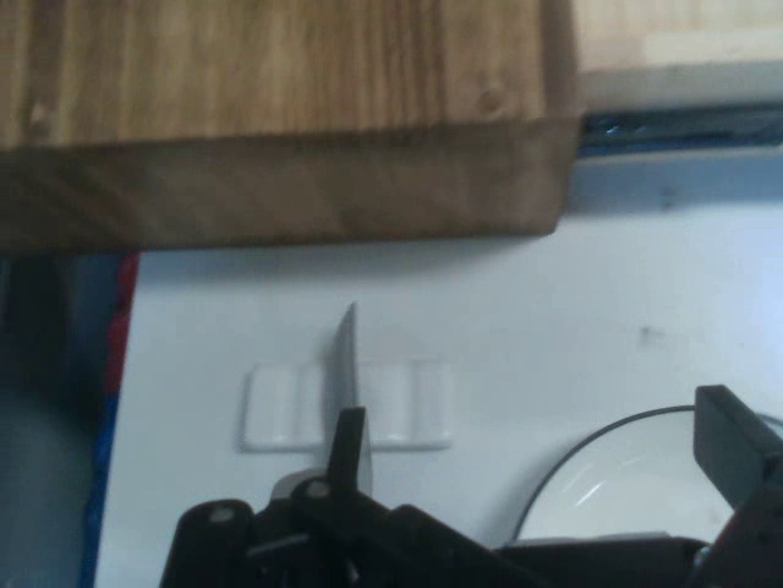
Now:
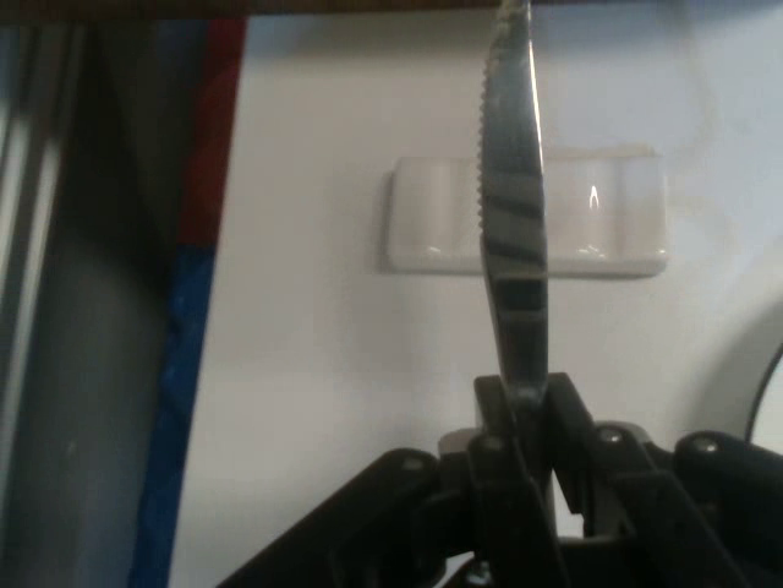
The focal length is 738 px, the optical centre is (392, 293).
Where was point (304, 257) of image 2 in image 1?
[184, 443]
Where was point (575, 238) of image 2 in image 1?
[387, 425]
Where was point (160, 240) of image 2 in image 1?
[85, 394]
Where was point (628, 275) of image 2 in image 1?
[431, 447]
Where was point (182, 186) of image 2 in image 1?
[105, 345]
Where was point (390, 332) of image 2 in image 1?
[253, 502]
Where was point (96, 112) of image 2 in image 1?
[24, 298]
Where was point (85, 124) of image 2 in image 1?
[14, 310]
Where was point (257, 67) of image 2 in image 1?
[147, 291]
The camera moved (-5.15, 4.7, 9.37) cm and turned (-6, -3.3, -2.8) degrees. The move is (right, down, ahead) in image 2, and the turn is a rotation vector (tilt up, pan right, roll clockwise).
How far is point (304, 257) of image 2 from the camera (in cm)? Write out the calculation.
Match in image 1: (184, 443)
Lens distortion: small
Without the rotation = (184, 443) rotated by (6, 3.3, 2.8) degrees = (227, 353)
Parallax in y = 353 - 257 = 96 px
Pixels from centre = 353 - 293 = 60 px
Depth = (focal length · move down - pixels from centre · move ahead) / parallax = (738 · 4.7 - 60 · 9.37) / 96 = (3468.6 - 562.2) / 96 = 2906.4 / 96 = 30.3 cm
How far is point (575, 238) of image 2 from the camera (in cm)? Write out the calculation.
Match in image 1: (387, 425)
Lens distortion: small
Without the rotation = (387, 425) rotated by (6, 3.3, 2.8) degrees = (425, 347)
Parallax in x = 425 - 575 = -150 px
Pixels from centre = 425 - 392 = 33 px
Depth = (focal length · move right - pixels from centre · move ahead) / parallax = (738 · (-5.15) - 33 · 9.37) / (-150) = (-3800.7 - 309.21) / (-150) = -4109.91 / (-150) = 27.4 cm
